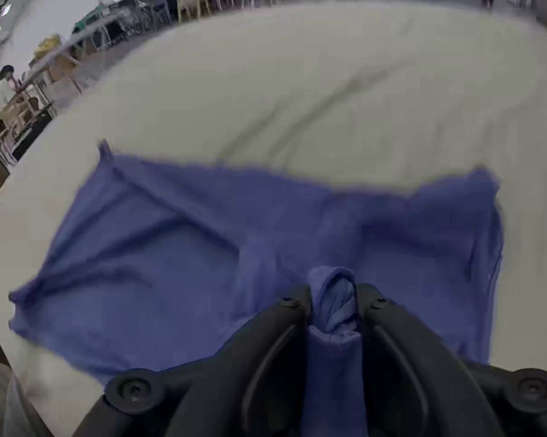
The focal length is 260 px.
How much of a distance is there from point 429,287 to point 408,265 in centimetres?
2.2

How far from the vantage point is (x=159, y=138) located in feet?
1.277

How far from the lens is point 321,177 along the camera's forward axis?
25.4 centimetres

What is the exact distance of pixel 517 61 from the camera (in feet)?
0.979

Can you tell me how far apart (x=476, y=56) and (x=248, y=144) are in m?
0.493

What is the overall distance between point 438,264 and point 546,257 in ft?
0.384

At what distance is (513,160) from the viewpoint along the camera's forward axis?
19.4 cm

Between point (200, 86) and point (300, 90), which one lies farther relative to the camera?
point (200, 86)

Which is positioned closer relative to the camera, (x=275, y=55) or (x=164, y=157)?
(x=164, y=157)

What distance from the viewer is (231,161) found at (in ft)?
0.998

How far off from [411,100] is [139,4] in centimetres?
723.4

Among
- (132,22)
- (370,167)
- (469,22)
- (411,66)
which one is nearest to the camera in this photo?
(370,167)

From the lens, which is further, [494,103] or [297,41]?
[297,41]

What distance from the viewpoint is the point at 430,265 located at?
0.515ft

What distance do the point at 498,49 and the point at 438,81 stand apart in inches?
11.93

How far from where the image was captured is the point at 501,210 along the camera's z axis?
0.171 m

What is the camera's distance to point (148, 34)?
479.7cm

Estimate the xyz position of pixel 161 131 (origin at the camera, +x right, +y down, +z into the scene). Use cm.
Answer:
(-19.6, -13.9, 40.3)

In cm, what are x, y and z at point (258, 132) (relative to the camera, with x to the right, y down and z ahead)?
(-2.2, -11.0, 32.4)

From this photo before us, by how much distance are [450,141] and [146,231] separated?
34.7 cm

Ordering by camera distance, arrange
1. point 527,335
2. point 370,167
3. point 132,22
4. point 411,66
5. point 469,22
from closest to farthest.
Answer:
point 527,335 < point 370,167 < point 411,66 < point 469,22 < point 132,22

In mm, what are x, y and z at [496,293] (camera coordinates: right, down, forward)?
(155, 63, 134)

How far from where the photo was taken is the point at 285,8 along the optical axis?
81.7 cm
